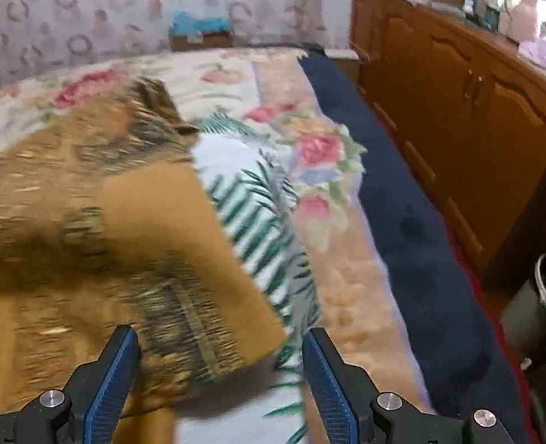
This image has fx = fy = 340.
(1) What is the depth value of the glossy wooden cabinet at 464,109?
Solution: roughly 41.0 inches
(2) Can you tell how far the navy blanket at 412,237 is from the camera?
Solution: roughly 21.9 inches
(3) the camera and the spot at 472,215 more than 20 inches apart?
Solution: yes
(4) Range to the spot at 86,304?
Solution: roughly 4.9 inches
